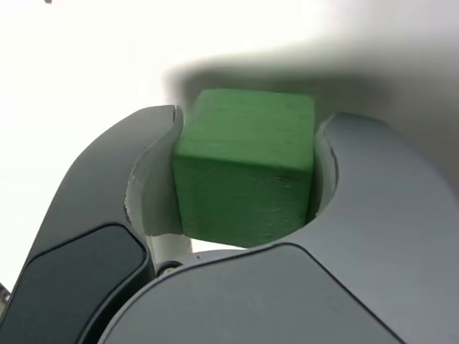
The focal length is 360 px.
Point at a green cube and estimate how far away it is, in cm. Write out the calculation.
Position in the image: (245, 165)
Edges: (173, 163), (312, 173)
Size in pixels = √((312 − 173)² + (173 − 163)²) = 139 px
Physical size ≈ 3.8 cm
Distance = focal length × physical size / size in pixels = 360 × 3.8 / 139 = 9.8 cm
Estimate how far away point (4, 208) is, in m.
0.28
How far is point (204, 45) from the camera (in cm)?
13.7
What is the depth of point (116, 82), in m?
0.16
